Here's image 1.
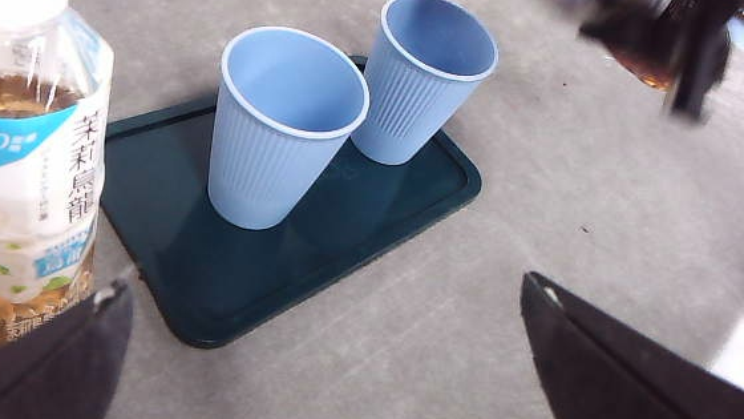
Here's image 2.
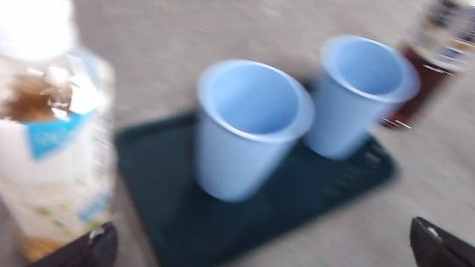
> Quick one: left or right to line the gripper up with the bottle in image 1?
left
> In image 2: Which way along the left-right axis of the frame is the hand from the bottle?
left
